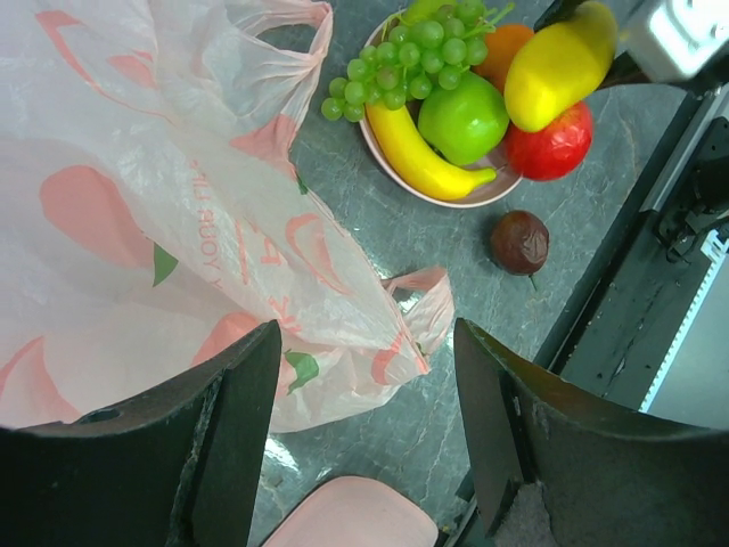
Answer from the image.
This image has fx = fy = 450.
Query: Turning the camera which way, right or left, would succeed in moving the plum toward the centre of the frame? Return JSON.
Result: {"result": "right"}
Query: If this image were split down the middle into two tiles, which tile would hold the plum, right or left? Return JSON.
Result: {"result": "right"}
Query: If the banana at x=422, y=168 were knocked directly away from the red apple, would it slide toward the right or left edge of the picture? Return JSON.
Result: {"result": "left"}
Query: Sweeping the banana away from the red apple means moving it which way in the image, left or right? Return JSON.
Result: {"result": "left"}
